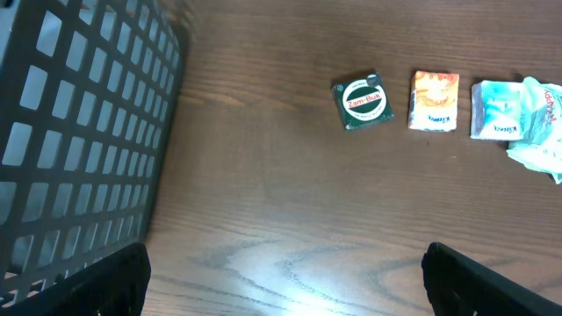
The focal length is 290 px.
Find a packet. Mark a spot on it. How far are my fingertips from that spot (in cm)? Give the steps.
Where the fingertips would meet: at (280, 259), depth ≈ 9.5 cm
Packet: at (434, 99), depth ≈ 36.5 cm
Forward = object depth - fingertip depth = 36.5 - 9.5 = 27.0 cm
Right of the fingertips ≈ 19.5 cm
Down from the fingertips ≈ -11.0 cm
Distance = √(forward² + right² + down²) = √(27.0² + 19.5² + (-11.0)²) = 35.1 cm
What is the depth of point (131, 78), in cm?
27.7
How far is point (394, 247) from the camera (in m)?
0.373
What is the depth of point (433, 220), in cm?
37.4
